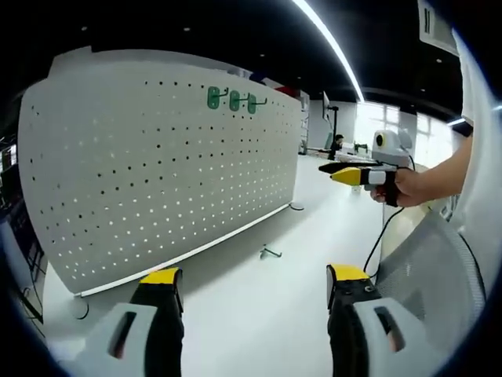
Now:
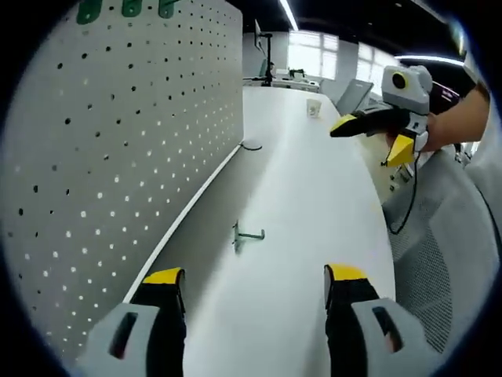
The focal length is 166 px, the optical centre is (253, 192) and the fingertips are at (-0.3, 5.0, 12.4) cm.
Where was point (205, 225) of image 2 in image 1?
[246, 241]
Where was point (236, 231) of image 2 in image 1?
[264, 247]
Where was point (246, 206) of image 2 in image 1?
[277, 238]
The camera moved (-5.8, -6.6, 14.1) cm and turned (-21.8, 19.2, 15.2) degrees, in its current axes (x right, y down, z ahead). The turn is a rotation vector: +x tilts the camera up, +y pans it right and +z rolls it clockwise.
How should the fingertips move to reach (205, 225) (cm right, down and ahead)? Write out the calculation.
Match in image 1: (246, 241)
Lens distortion: small
Without the rotation = (246, 241) rotated by (21.8, -19.2, -15.2) degrees = (194, 185)
Parallax in y = 185 - 225 = -40 px
Pixels from centre = 185 - 192 = -7 px
Depth = (focal length × move down - pixels from centre × move ahead) / parallax = (166 × (-6.6) - (-7) × 14.1) / (-40) = (-1095.6 - (-98.7)) / (-40) = -996.9 / (-40) = 24.9 cm
Right of the camera ≈ -7.5 cm
Down from the camera ≈ 5.1 cm
From the fingertips = (right, down, depth) - fingertips = (-7.5, 5.1, 24.9) - (-0.3, 5.0, 12.4) = (-7.2, 0.1, 12.5) cm
Between the fingers? no
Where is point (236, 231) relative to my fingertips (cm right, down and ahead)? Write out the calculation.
Match in image 1: (264, 247)
Lens distortion: small
Without the rotation = (264, 247) rotated by (21.8, -19.2, -15.2) degrees = (214, 185)
Parallax in y = 185 - 231 = -46 px
Pixels from centre = 185 - 192 = -7 px
Depth = (focal length × move down - pixels from centre × move ahead) / parallax = (166 × (-6.6) - (-7) × 14.1) / (-46) = (-1095.6 - (-98.7)) / (-46) = -996.9 / (-46) = 21.7 cm
Right of the camera ≈ -2.2 cm
Down from the camera ≈ 5.3 cm
From the fingertips = (right, down, depth) - fingertips = (-2.2, 5.3, 21.7) - (-0.3, 5.0, 12.4) = (-1.9, 0.3, 9.3) cm
Between the fingers? no
